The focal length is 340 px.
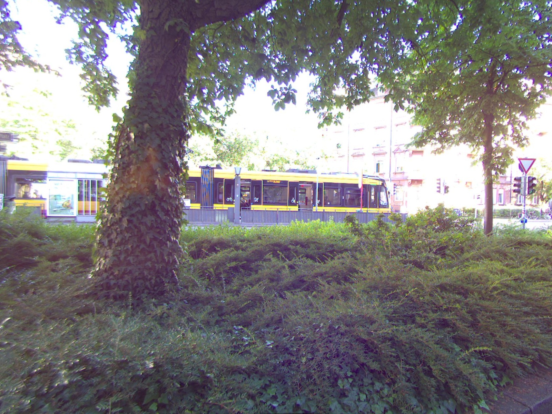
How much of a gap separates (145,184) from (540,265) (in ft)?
16.4

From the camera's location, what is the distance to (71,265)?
451 centimetres

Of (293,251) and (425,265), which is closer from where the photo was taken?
(425,265)

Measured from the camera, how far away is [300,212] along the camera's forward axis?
20362 millimetres

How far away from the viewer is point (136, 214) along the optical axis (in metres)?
3.39

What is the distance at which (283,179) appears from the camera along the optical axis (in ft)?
73.5

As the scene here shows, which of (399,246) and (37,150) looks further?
(37,150)

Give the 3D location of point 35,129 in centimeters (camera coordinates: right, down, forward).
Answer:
(-2454, -755, 3617)

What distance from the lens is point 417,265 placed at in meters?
4.80

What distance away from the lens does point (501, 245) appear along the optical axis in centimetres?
633

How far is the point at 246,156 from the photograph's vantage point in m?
39.4

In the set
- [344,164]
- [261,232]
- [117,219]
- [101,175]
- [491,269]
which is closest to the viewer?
[117,219]

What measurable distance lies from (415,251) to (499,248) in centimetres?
166

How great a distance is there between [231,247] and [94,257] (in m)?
2.53

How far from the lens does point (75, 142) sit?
34.1 meters

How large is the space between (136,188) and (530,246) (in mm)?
6684

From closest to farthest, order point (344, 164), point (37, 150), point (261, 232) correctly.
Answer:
point (261, 232), point (37, 150), point (344, 164)

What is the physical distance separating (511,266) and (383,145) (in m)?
45.3

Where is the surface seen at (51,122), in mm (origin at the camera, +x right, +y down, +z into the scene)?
(-22533, -8135, 35619)

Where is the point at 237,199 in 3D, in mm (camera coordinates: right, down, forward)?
(-2168, -387, 19640)

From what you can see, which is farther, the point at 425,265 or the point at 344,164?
the point at 344,164

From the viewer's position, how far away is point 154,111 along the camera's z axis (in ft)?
11.5

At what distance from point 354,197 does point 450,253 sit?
19.7 meters
